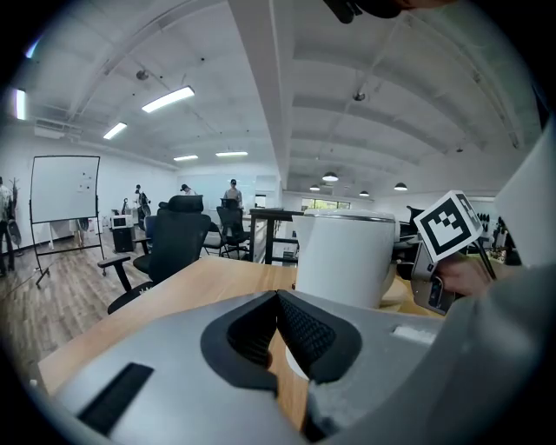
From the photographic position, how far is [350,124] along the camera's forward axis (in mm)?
2962

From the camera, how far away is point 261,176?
5655 mm

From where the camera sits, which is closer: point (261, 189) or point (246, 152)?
point (246, 152)

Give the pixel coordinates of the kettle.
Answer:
[347, 257]

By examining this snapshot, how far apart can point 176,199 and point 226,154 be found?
435.6 centimetres

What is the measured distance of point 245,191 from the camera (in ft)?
18.291

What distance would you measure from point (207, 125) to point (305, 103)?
3107 mm

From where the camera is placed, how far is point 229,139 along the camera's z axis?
14.808 ft

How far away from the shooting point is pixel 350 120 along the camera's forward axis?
2.784 m

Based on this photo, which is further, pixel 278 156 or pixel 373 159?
pixel 373 159

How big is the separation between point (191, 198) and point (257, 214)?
60.9 centimetres

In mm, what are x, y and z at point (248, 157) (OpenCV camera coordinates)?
(-1295, -2885, 5318)

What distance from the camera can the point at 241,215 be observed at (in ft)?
7.147

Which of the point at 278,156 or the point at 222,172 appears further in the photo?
the point at 222,172

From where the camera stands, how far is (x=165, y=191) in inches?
195.82

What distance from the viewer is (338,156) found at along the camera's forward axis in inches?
194.11

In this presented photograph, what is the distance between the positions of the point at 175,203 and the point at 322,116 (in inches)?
157.71

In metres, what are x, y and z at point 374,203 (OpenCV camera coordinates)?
(4.873, -0.983, 5.650)
